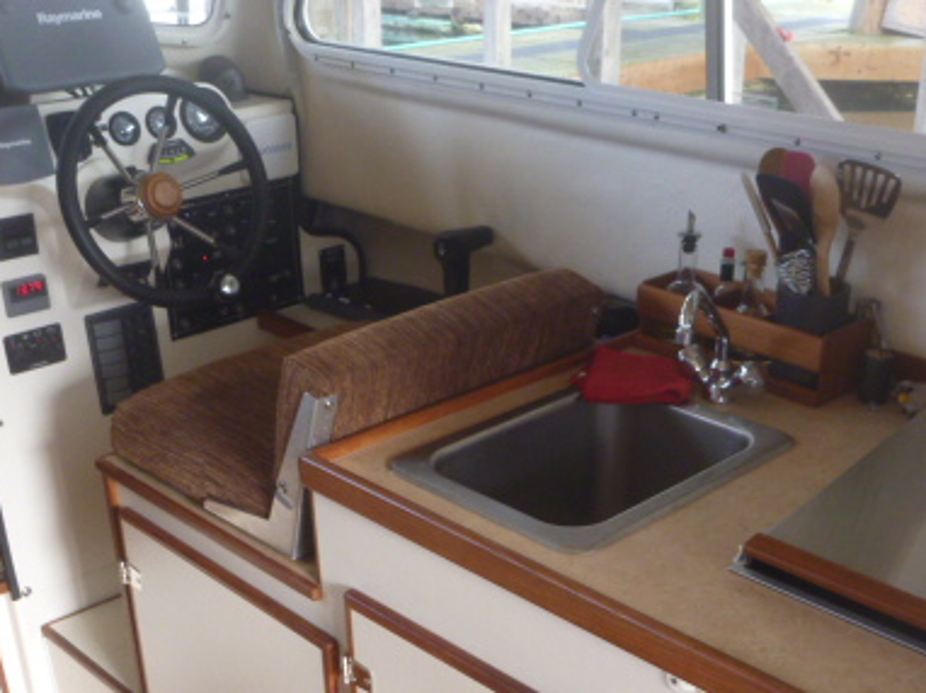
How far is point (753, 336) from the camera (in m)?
1.62
